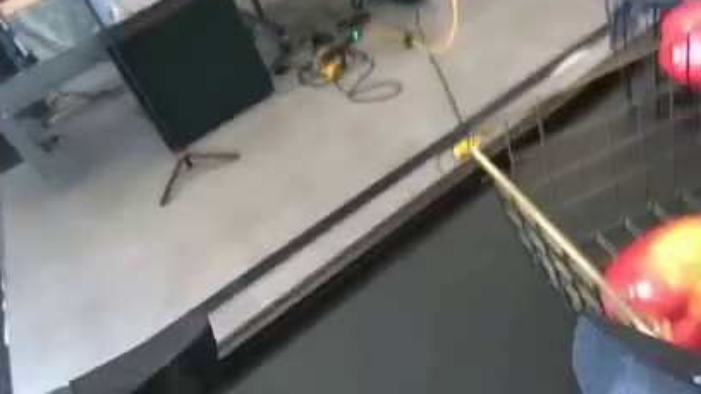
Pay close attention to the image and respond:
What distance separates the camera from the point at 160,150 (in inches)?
106.48

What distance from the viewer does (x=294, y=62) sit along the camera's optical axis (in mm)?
2989

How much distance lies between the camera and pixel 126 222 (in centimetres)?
231.2

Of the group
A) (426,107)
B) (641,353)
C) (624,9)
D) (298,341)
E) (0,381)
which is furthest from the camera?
(426,107)

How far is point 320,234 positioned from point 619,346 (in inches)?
70.40

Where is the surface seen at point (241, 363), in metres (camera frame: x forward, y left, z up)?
(0.455, 0.092, -0.140)

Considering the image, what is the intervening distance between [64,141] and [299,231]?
6.336 ft

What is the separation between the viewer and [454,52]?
2519mm

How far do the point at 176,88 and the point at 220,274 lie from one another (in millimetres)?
985

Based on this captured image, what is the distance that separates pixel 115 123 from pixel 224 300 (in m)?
1.789

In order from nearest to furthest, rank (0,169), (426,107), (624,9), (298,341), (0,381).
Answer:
(298,341) → (624,9) → (0,381) → (426,107) → (0,169)

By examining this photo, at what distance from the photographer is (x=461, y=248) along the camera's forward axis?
475mm

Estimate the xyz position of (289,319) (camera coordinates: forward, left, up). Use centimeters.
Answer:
(47.0, 5.2, -10.5)

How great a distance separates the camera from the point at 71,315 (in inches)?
76.77

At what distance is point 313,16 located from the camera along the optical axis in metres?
3.127

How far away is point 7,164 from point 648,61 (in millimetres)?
3481

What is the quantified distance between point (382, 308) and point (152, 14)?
225.2 cm

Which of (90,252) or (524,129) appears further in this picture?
(90,252)

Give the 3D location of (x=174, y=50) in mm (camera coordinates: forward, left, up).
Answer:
(2389, 743, 611)

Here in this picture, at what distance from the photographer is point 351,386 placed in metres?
0.405

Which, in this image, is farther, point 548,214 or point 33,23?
point 33,23

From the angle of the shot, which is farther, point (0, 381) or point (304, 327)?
point (0, 381)

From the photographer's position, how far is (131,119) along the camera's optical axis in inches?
121.81
